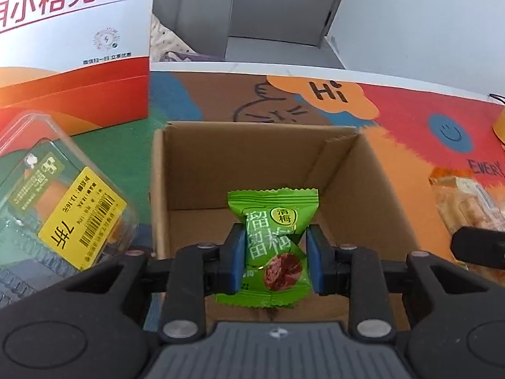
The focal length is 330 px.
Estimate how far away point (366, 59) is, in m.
1.637
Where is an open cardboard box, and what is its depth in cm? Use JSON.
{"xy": [254, 167], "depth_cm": 24.8}
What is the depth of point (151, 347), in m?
0.053
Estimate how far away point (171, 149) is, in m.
0.211
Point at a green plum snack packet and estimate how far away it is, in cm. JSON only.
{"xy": [270, 247], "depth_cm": 13.9}
